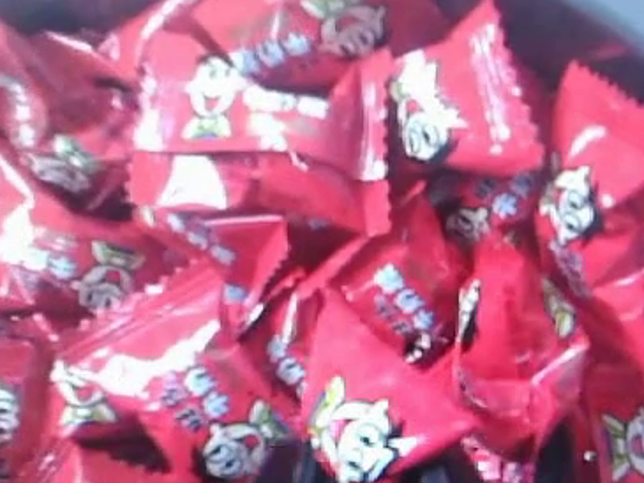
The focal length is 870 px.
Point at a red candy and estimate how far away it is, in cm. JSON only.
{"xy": [463, 113], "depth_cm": 13.4}
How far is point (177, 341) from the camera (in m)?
0.144
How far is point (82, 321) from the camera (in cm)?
15.7
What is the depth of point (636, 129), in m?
0.123
